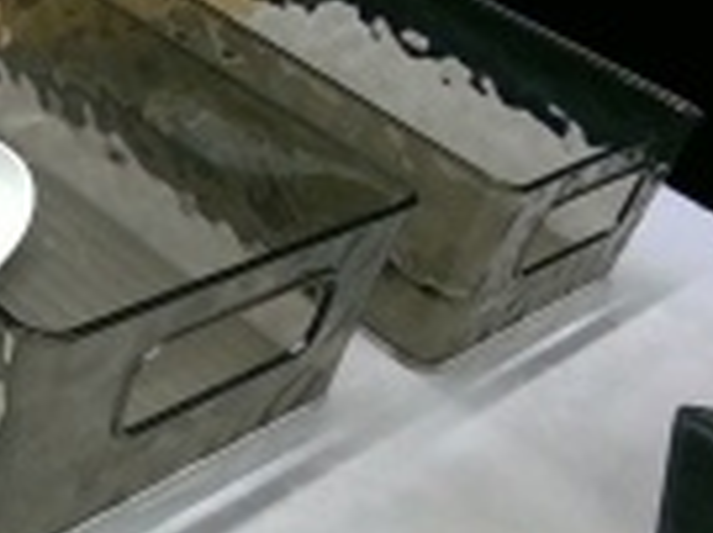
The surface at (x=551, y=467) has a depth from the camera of 395 mm.
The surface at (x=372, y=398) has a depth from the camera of 392 mm.
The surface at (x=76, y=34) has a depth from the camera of 416 mm.
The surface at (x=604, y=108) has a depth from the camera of 517 mm.
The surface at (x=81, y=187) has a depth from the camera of 434 mm.
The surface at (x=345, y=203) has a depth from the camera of 366 mm.
